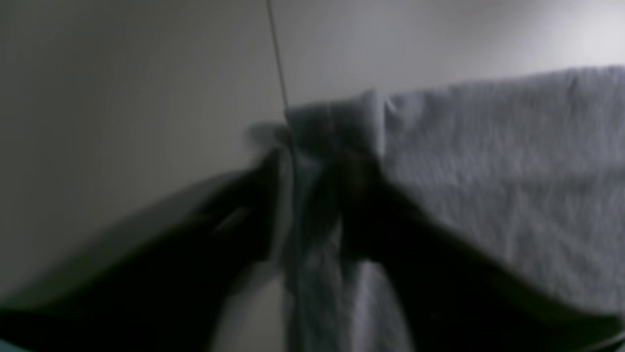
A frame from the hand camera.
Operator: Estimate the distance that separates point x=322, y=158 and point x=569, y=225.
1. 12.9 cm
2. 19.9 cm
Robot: 1.
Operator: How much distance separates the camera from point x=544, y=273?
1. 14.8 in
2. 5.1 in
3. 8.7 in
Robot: 2.
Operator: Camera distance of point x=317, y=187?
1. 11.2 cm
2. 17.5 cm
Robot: 1.
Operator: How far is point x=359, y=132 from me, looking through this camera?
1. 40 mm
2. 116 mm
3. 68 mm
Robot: 2.
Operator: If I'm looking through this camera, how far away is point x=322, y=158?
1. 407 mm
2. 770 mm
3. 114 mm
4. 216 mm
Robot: 3.
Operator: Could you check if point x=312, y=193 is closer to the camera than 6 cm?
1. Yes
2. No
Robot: 2.
